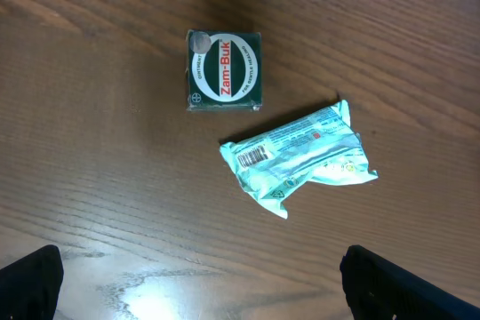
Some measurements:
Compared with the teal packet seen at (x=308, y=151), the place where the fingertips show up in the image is lower.
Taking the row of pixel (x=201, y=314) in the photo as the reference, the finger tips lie above it.
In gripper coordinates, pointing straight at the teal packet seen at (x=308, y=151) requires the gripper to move down.
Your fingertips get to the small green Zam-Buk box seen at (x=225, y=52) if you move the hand 2.0 cm right, 4.7 cm up and 18.2 cm forward.
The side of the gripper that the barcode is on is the right.
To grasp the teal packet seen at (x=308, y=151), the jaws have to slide right.
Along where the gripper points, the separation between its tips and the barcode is 15.0 cm.
